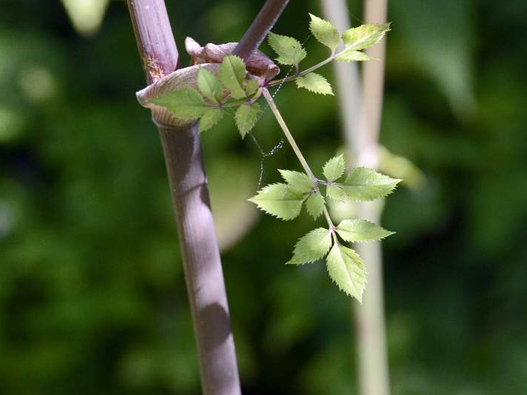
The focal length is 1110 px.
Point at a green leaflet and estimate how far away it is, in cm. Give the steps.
Location: (346, 270)
Edges: (333, 244), (361, 301)
Apparent span = sqrt((361 - 333)^2 + (301 - 244)^2) = 64 px
Physical span ≈ 2.5 cm
Depth = focal length * physical span / apparent span = 1110 * 2.5 / 64 = 43.4 cm
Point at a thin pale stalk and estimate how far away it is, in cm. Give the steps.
Location: (294, 147)
Edges: (264, 88), (333, 228)
Apparent span = sqrt((333 - 264)^2 + (228 - 88)^2) = 156 px
Physical span ≈ 6.1 cm
Depth = focal length * physical span / apparent span = 1110 * 6.1 / 156 = 43.4 cm
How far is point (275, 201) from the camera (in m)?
0.449
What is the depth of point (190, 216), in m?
0.453
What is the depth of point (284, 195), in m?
0.453
